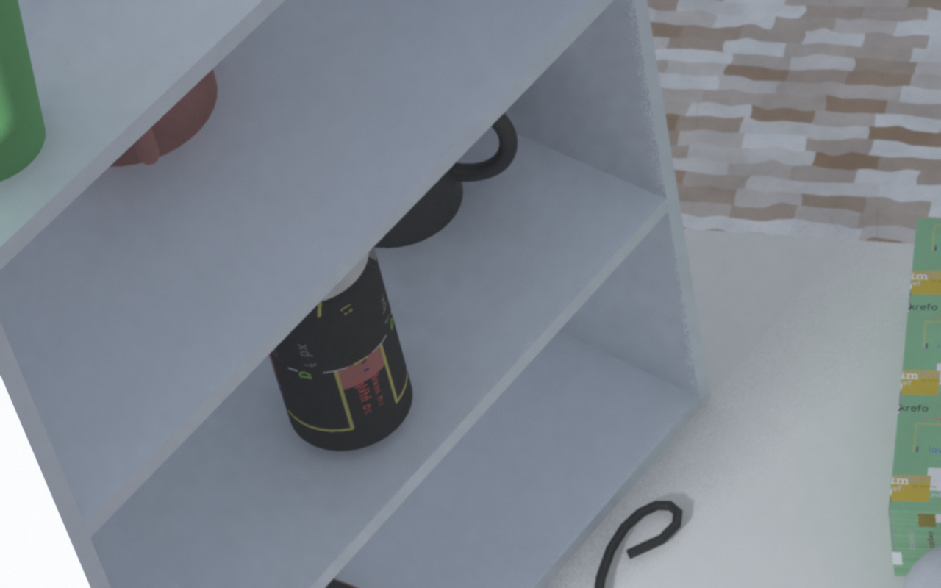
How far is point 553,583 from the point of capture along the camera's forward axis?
1658mm

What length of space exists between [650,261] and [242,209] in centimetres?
31.6

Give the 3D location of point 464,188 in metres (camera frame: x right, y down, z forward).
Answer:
(-0.003, -0.057, 1.629)

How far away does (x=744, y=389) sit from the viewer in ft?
5.673

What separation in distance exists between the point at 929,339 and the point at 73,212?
49.9 centimetres

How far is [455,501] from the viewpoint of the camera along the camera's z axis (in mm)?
1696

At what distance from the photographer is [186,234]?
1406mm

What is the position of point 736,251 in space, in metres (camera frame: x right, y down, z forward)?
(0.159, -0.026, 1.802)

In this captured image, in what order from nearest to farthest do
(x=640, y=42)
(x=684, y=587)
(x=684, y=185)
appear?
(x=640, y=42) → (x=684, y=587) → (x=684, y=185)

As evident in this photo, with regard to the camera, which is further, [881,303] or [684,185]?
[684,185]

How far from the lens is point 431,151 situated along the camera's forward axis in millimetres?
1417

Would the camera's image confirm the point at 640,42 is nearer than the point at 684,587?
Yes

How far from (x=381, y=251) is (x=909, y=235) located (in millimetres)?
1515

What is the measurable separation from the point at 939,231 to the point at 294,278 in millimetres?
481

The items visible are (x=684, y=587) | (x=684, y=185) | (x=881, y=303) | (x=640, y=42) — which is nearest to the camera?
(x=640, y=42)

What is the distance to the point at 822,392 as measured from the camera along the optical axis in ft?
5.638

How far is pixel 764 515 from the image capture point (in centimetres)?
166.6

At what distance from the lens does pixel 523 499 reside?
66.49 inches

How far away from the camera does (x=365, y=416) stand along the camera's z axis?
149.4 cm

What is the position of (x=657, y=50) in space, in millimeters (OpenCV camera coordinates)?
(203, -265, 3283)

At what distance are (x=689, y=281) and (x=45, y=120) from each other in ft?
1.705

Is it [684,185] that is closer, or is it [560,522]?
[560,522]

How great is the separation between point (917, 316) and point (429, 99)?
36.6 centimetres
